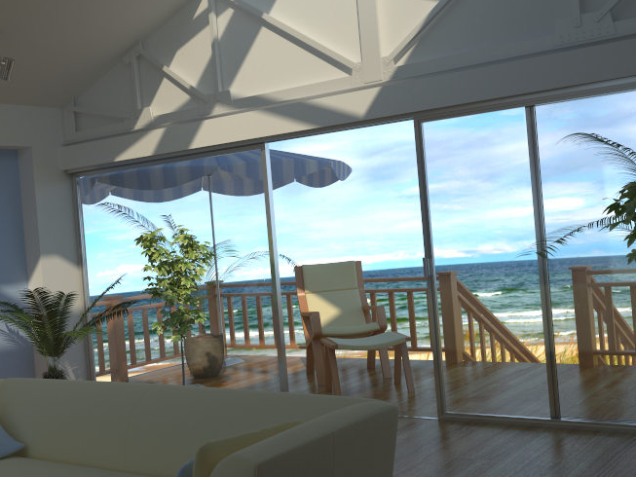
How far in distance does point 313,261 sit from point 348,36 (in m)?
7.05

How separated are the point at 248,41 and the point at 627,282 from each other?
10.5ft

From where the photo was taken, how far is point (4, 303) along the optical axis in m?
6.76

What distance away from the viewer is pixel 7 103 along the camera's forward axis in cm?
711

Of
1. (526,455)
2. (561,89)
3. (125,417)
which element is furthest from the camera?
(561,89)

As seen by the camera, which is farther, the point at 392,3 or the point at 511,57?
the point at 392,3

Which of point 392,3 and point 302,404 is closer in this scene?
point 302,404

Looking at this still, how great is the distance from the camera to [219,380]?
6.80 meters

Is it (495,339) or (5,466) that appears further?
(495,339)

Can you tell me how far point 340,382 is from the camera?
23.9 feet

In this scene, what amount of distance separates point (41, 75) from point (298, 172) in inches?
92.8

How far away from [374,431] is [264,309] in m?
3.46

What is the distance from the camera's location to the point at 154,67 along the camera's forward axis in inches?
275

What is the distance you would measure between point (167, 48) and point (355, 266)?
2645 millimetres

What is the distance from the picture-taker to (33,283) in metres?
7.39

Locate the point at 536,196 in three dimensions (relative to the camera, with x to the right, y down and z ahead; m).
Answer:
(1.30, -0.25, 5.21)

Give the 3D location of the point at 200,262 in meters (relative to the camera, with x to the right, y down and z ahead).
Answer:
(-0.94, 0.19, 6.85)

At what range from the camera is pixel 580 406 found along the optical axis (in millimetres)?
5133

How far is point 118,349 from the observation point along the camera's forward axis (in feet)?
24.4

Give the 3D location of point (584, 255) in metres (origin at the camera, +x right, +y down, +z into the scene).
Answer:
(1.55, 0.10, 5.07)

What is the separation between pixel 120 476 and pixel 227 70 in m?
3.74

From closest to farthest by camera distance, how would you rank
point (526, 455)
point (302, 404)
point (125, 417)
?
point (302, 404) < point (125, 417) < point (526, 455)

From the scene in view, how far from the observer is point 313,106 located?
600 cm
